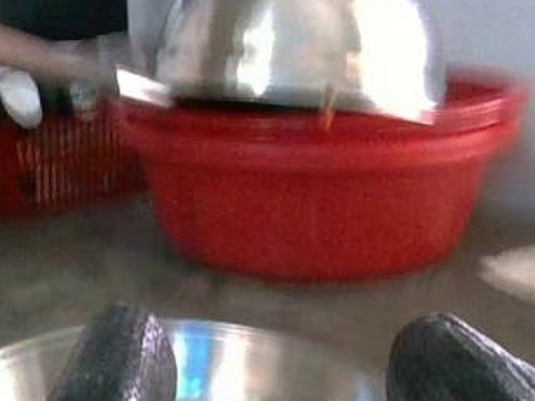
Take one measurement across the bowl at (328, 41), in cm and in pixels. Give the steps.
Real size ~ 17.4 cm
Endpoints: (164, 27), (440, 51)
Size in the image = sqrt((440 - 164)**2 + (51 - 27)**2) = 277 px
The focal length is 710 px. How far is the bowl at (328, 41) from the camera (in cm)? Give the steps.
Depth = focal length * real size / size in the image = 710 * 17.4 / 277 = 44.6 cm
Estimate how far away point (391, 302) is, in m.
0.404
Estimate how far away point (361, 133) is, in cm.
36.8
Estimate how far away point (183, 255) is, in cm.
47.8
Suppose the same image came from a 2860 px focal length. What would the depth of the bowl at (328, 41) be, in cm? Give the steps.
Depth = focal length * real size / size in the image = 2860 * 17.4 / 277 = 179.7 cm
